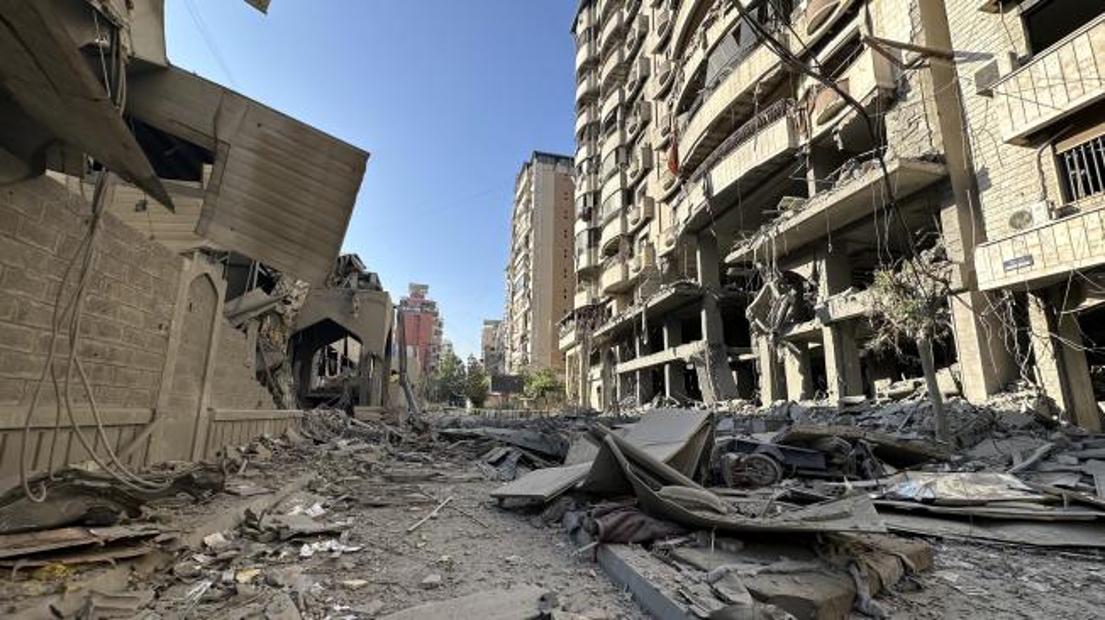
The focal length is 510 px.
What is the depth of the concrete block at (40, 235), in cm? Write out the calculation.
Opposite edges: (11, 229), (60, 241)
Real size: about 35.9 cm
Apparent size = sqrt((60 - 11)^2 + (241 - 229)^2) = 50 px
Depth = focal length * real size / apparent size = 510 * 35.9 / 50 = 366.2 cm
